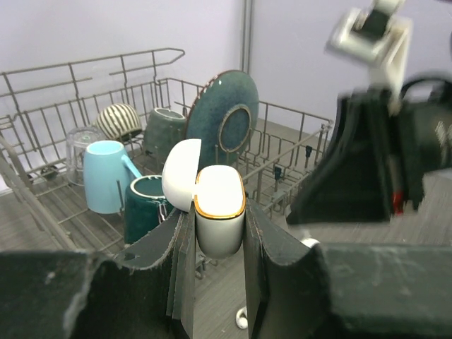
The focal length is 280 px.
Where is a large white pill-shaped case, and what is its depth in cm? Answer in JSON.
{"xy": [215, 188], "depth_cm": 12.6}
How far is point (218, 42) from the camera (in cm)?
86.3
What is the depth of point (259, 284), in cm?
6.8
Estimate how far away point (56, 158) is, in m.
0.626
